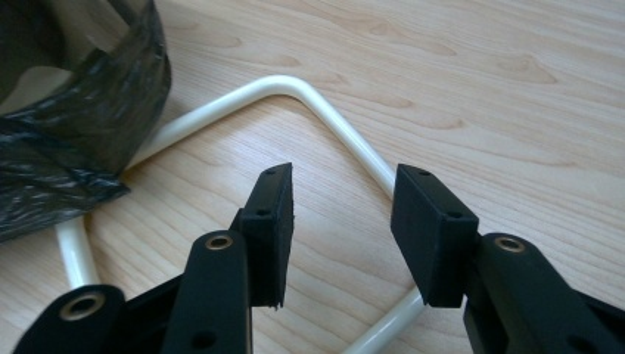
Find the depth of the surface at (291, 272). (Unit: mm) No need to be exact. -> 161 millimeters
Distance of the surface at (593, 44) from the lens (mm)? No need to be exact. -> 226 millimeters
From where this photo was taken, how far away is the surface at (15, 196) (mm)? No need to be exact. -> 135 millimeters
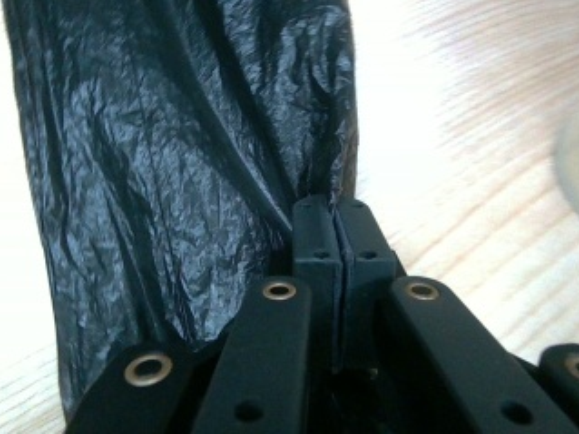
Find the depth of the surface at (289, 164). (Unit: mm) No need to be exact. -> 100 millimeters
Distance of the surface at (336, 242) from the lens (mm)? No need to be exact. -> 87 millimeters
From where this photo was taken, how far away is the surface at (22, 84) (mm)? No need to be exact. -> 108 millimeters
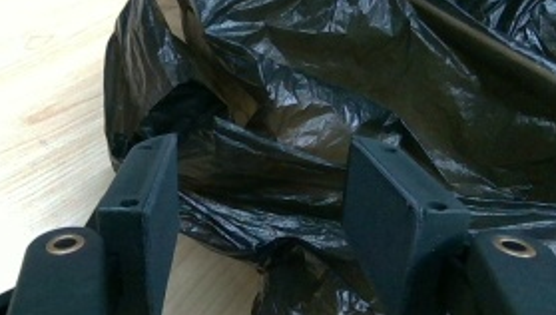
Find the depth of the surface at (537, 26). (Unit: mm) No need to be exact. -> 201 millimeters
Distance of the surface at (264, 220) from the lens (mm)? No need to be exact. -> 146 millimeters
From where this photo was taken, how far away is the surface at (88, 188) (mm)? No need to be exact. -> 215 millimeters
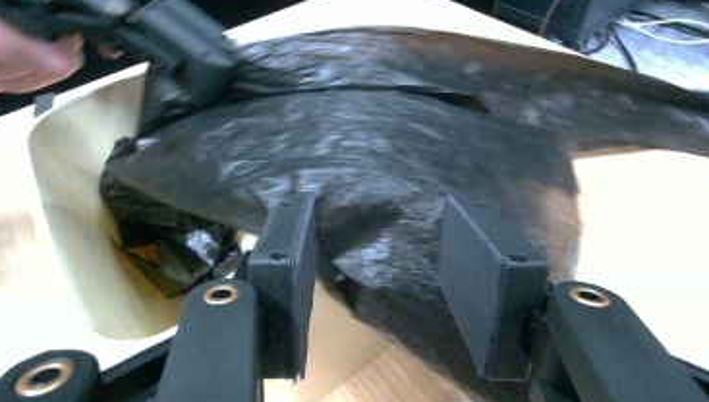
Find the depth of the surface at (354, 140). (Unit: mm) No need to be exact. -> 159 millimeters
Distance of the surface at (89, 24) from the lens (mm)? No need to be exact. -> 149 millimeters
From where this photo was taken, how far away is the surface at (700, 215) (mm)? No need to be exact. -> 315 millimeters
